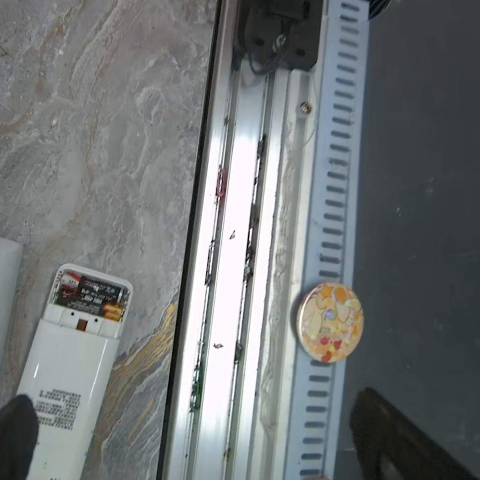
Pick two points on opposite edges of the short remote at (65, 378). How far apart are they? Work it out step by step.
Physical size ~ 5.3 cm
Edges: (24, 367), (105, 390)
Apparent size = sqrt((105 - 24)**2 + (390 - 367)**2) = 84 px
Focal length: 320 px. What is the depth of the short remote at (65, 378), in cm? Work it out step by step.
Depth = focal length * physical size / apparent size = 320 * 5.3 / 84 = 20.2 cm
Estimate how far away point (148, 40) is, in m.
0.25
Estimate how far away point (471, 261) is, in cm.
28.5
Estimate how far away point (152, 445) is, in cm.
23.1
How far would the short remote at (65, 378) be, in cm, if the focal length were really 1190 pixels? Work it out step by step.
Depth = focal length * physical size / apparent size = 1190 * 5.3 / 84 = 75.1 cm
